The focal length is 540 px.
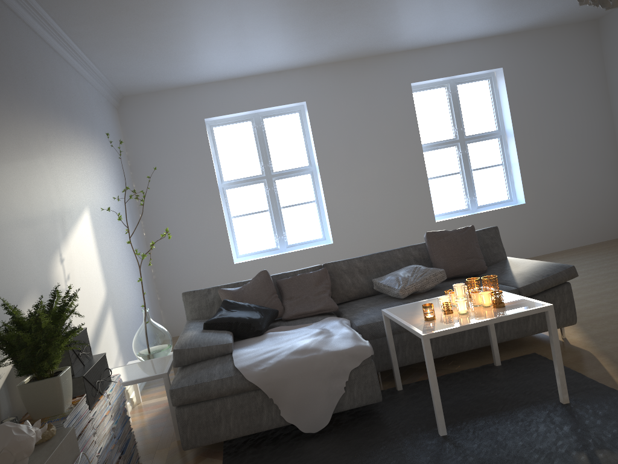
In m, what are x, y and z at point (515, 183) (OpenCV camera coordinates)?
(2.66, -0.73, 6.88)

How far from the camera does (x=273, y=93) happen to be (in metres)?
6.26

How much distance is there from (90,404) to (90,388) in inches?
3.0

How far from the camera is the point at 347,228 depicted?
6.45m

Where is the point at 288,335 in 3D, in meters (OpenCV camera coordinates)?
(-0.13, 0.58, 3.30)

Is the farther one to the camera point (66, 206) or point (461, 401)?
point (66, 206)

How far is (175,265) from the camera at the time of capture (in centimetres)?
619

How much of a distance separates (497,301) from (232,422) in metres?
1.51

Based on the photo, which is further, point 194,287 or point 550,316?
point 194,287

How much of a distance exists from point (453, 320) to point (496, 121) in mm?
4942

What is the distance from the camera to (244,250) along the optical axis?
21.5 ft

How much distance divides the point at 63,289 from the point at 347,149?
4063 millimetres

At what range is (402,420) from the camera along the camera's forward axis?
9.21 feet

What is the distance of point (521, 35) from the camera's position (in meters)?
6.65

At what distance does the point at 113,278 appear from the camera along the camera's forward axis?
429 centimetres

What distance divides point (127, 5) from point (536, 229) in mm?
5378

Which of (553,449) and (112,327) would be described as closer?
(553,449)

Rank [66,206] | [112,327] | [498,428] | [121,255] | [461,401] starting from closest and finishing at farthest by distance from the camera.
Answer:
1. [498,428]
2. [461,401]
3. [66,206]
4. [112,327]
5. [121,255]

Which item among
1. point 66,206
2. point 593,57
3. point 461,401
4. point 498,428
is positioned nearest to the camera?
point 498,428

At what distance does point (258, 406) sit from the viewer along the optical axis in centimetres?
278

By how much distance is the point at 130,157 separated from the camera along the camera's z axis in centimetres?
607

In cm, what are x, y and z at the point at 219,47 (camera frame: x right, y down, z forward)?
(-83, -179, 496)

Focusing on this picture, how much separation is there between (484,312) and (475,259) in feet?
4.63
